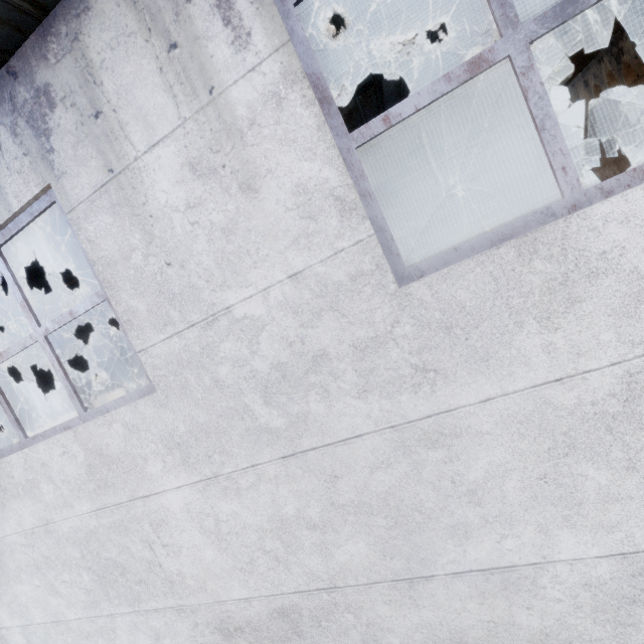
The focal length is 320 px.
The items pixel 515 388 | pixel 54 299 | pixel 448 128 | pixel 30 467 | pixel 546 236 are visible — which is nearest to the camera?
pixel 546 236

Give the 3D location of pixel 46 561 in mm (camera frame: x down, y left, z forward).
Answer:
(3048, 3496, 4090)

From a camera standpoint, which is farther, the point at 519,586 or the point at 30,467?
the point at 30,467

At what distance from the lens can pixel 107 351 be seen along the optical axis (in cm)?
999

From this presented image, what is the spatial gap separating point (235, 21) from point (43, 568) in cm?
631

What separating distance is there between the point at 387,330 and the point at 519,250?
38.2 inches

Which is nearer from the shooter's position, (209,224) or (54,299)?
(209,224)

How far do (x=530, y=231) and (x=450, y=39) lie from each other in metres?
6.67

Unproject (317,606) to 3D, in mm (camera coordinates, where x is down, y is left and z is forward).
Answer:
(2688, 43, 3045)

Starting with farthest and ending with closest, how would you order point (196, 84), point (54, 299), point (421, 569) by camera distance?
point (54, 299) → point (421, 569) → point (196, 84)

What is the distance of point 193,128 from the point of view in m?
2.41

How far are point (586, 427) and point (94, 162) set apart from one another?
422cm

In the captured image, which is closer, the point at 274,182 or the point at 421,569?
the point at 274,182

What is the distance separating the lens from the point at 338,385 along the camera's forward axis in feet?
8.29

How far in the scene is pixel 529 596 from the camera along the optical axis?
246 centimetres

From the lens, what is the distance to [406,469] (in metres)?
2.52

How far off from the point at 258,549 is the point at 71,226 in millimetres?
3512

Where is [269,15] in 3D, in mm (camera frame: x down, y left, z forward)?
(-2016, 348, 2119)

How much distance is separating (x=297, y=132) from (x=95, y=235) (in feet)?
6.64

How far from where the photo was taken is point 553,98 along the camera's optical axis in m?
11.8

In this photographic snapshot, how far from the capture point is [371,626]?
2924mm

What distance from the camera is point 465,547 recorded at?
2521 mm

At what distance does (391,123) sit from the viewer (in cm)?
211
